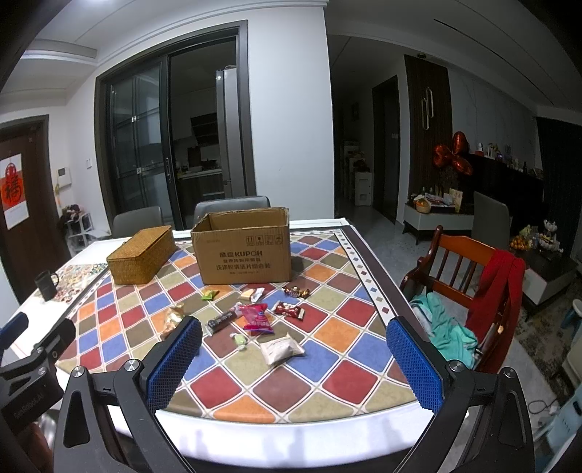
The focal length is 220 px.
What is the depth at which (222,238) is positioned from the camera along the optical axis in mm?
484

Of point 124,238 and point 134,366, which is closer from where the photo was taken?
point 134,366

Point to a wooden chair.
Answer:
(469, 262)

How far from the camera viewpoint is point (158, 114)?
1.379 meters

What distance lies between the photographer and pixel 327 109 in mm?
1376

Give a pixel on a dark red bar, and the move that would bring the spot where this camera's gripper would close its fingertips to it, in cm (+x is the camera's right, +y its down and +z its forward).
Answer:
(290, 310), offset (-0.9, 8.1, 30.1)

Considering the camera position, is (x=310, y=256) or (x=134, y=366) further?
(x=310, y=256)

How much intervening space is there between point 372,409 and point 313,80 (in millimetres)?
1771

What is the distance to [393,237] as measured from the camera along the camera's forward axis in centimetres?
251.7

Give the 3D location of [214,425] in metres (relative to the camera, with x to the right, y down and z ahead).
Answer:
(-0.112, 0.243, 0.227)

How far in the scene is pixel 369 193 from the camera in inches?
141.50

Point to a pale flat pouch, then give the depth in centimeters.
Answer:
[281,349], 33.2 centimeters

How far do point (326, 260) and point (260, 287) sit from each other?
21.9 cm

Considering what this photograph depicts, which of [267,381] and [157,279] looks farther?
[157,279]

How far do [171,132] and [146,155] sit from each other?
0.996 feet

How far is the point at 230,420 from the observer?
0.776ft

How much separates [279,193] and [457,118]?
253.2cm

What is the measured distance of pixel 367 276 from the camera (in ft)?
1.796

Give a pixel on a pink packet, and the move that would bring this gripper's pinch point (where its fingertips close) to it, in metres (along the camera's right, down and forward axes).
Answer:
(257, 319), offset (-0.068, 0.089, 0.262)

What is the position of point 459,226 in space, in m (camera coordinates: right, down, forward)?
(1.981, -0.295, 2.161)

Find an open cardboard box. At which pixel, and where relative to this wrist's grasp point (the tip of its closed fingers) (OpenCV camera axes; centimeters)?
(244,255), offset (-11.6, -2.6, 37.7)

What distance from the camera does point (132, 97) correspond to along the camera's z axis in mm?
1250
